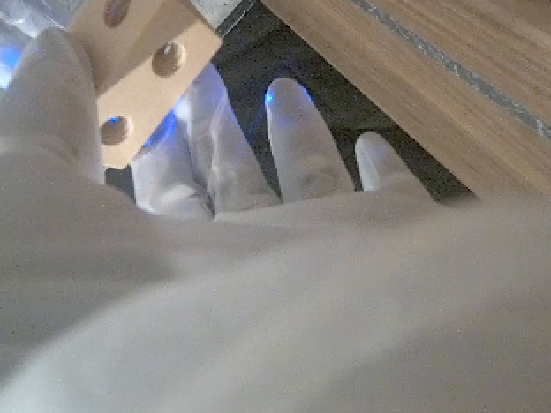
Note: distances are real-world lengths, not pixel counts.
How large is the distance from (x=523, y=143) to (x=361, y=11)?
17.0 cm

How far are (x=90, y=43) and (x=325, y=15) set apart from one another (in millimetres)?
390

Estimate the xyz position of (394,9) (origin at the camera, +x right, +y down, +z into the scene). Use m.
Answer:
(0.089, -0.137, 0.298)

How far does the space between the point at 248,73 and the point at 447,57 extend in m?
0.492

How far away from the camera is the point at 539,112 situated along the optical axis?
9.58 inches

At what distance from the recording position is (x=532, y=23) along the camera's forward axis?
191 millimetres

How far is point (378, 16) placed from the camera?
13.05 inches

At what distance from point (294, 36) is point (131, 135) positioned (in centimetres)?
62.7

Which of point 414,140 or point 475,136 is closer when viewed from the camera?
point 475,136

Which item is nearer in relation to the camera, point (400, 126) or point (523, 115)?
point (523, 115)

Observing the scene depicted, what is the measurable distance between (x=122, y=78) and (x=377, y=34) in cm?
30.4

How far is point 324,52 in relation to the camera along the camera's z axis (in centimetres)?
60.9

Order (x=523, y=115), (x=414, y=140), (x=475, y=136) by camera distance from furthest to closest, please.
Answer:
(x=414, y=140)
(x=475, y=136)
(x=523, y=115)

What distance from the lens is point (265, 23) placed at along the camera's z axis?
0.736 meters

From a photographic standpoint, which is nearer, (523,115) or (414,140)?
(523,115)

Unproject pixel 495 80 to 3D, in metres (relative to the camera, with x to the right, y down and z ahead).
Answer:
(0.139, -0.074, 0.257)

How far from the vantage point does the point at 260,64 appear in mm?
718

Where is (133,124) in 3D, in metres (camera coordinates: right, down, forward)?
(-0.048, -0.025, 0.127)

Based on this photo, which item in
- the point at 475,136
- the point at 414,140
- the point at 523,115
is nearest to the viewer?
the point at 523,115

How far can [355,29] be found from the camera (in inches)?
15.97

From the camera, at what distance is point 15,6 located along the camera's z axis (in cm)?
18.8

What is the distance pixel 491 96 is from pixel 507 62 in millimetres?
49

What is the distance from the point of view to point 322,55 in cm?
64.0
